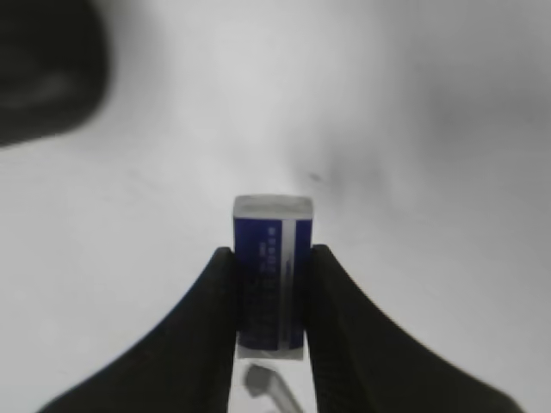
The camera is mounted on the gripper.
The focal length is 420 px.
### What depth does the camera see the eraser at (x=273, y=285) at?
10.7 cm

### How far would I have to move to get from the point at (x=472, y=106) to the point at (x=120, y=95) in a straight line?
13.3 cm

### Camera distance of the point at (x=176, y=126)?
16.9 cm

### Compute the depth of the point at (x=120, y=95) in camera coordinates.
16.6 cm

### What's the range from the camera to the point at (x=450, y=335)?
18.7 cm

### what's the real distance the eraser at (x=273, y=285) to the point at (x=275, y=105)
7.9 cm

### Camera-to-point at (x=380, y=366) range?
6.6 cm

